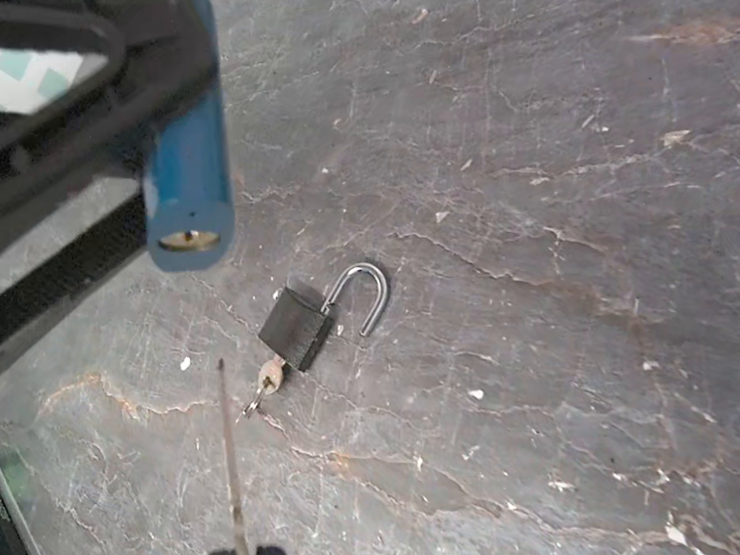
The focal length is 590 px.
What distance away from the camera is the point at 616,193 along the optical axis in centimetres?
24.4

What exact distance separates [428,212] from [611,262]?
7.9 centimetres

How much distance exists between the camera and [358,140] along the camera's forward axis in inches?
12.53

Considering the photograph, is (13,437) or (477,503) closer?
(477,503)

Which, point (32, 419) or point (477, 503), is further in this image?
point (32, 419)

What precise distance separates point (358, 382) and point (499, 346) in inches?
2.52

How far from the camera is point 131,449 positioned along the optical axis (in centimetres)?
33.7

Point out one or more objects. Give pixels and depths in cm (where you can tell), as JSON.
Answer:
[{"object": "keyway", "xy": [191, 240], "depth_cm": 9.7}, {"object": "black padlock", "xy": [299, 326], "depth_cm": 28.7}, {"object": "key", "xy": [230, 456]}]

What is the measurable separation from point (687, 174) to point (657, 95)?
0.110 feet

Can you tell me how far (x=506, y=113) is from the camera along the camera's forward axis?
0.278 m

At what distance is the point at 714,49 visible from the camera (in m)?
0.242

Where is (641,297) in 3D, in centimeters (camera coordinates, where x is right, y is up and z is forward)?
(9.0, -0.6, 22.9)

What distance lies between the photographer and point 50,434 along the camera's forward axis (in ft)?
1.256

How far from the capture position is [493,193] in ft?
0.882

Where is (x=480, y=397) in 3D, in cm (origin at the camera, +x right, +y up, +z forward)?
(4.0, -4.3, 24.5)

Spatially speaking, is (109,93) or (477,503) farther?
(477,503)

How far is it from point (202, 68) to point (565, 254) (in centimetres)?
18.9

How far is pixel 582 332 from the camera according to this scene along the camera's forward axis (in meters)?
0.235
